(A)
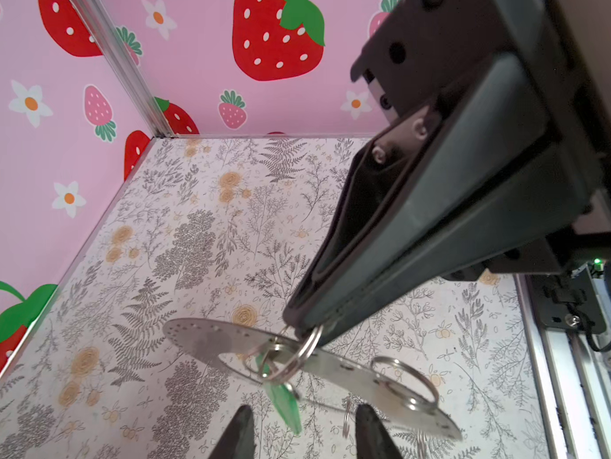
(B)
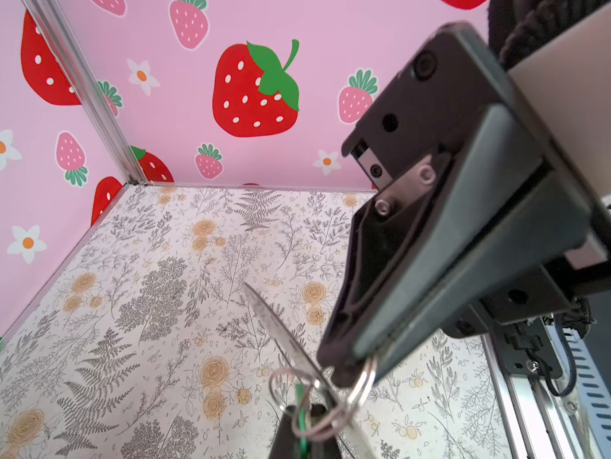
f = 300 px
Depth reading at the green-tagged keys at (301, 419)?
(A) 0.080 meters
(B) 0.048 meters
A
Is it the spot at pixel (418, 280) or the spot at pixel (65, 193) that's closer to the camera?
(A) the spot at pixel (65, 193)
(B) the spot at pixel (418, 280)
B
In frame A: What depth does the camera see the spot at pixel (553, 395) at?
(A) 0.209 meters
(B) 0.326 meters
B
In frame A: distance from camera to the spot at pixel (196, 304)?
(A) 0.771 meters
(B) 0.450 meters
B
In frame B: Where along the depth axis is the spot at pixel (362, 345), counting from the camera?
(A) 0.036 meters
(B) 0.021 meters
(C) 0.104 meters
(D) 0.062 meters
D
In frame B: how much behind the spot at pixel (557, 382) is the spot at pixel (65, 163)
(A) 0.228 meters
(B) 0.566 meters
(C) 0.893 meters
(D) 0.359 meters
A
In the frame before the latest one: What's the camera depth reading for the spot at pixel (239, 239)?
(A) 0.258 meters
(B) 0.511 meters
B
